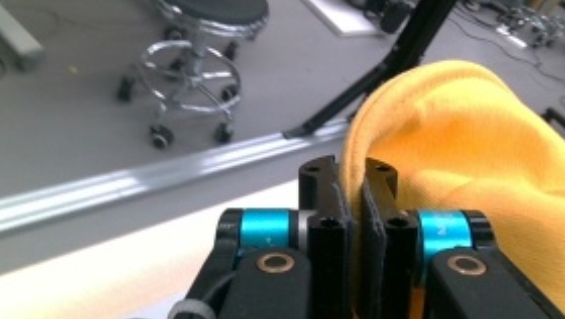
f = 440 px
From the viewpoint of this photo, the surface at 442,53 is 249 cm away.
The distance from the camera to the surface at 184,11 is 107 cm.
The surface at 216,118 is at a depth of 147 cm.
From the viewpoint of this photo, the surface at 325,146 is 155 cm away.
